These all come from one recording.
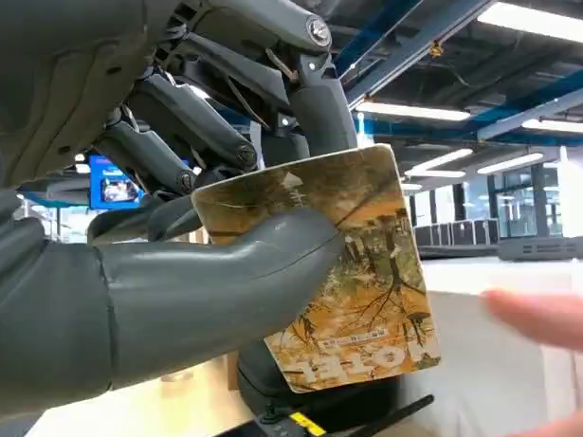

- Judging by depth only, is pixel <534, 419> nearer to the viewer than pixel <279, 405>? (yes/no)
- Yes
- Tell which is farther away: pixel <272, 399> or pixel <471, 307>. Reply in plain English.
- Comparing how far pixel <272, 399> and pixel <471, 307> are from the camera, the farther is pixel <272, 399>.
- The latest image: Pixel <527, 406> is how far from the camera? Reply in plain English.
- Seen from the camera, pixel <527, 406> lies at a depth of 38.5 centimetres.
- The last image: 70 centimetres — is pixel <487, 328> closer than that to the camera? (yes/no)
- Yes
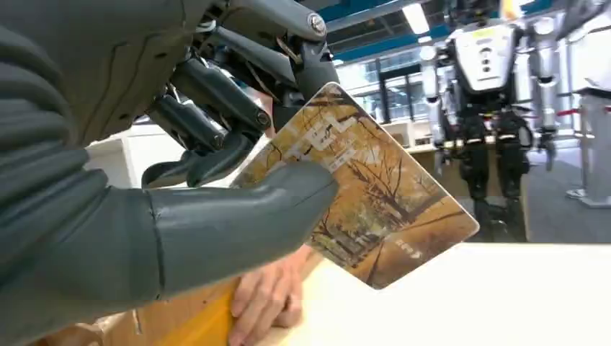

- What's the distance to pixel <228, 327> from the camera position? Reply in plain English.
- Pixel <228, 327> sits 28.6 centimetres from the camera.
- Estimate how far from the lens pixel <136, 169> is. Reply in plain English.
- The z-distance from the camera to pixel <136, 169> is 47.0 centimetres.
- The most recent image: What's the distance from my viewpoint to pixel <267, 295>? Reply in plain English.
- From where the picture was taken, pixel <267, 295> is about 29.0 centimetres away.
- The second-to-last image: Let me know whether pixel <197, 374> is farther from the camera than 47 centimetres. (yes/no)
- Yes
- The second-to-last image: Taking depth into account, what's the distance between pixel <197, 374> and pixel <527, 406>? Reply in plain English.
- Straight-line distance, pixel <197, 374> to pixel <527, 406>: 72.5 centimetres.
